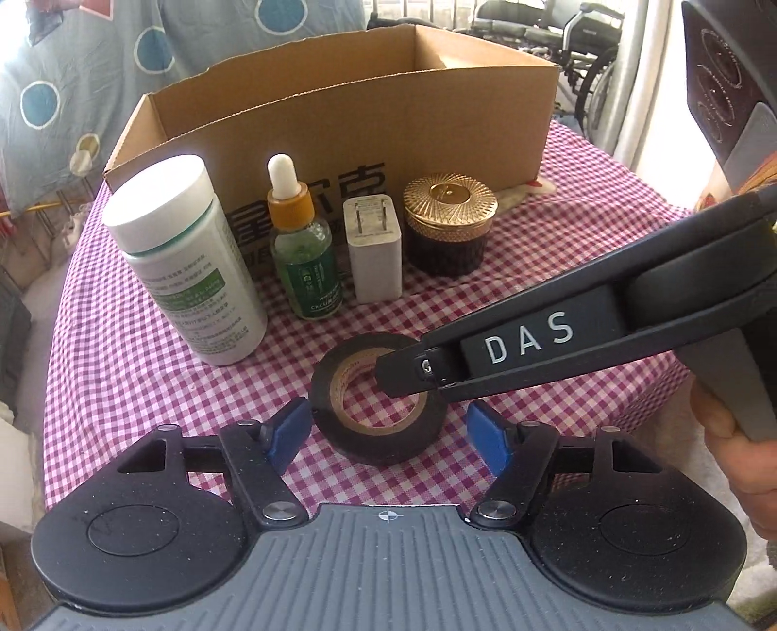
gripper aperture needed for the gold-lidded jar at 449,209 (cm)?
5 cm.
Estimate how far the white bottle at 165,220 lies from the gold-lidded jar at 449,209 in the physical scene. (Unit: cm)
14 cm.
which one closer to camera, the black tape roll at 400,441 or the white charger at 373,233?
The black tape roll.
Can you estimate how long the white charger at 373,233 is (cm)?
6 cm.
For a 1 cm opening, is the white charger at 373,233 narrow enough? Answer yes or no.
No.
